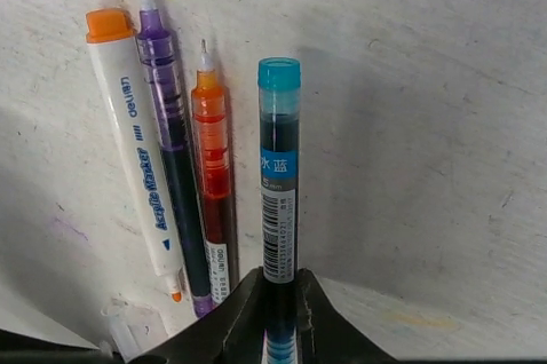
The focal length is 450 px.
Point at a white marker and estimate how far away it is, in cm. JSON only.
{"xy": [134, 177], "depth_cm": 14.8}
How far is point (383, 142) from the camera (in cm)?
11.8
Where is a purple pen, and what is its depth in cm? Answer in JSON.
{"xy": [168, 143], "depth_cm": 13.8}
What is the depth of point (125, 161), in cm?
14.5
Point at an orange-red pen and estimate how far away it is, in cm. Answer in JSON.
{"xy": [214, 167], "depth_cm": 13.6}
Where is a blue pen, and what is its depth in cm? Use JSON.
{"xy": [278, 167], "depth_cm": 11.7}
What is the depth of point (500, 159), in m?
0.109
